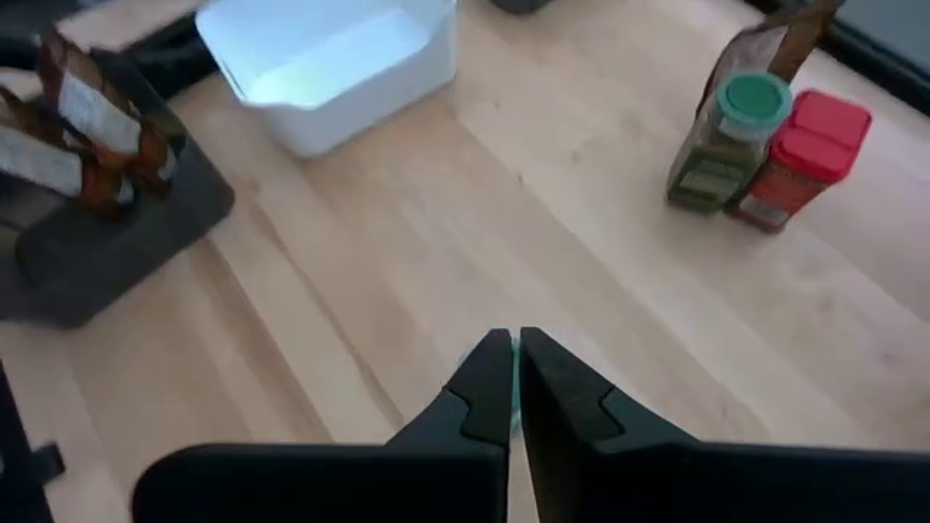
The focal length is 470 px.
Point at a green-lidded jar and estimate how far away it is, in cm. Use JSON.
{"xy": [721, 157], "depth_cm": 30.9}
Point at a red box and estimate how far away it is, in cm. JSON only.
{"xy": [815, 147], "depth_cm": 29.6}
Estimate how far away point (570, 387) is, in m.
0.074
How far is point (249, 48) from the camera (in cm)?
43.3
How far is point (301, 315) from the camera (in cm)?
36.7
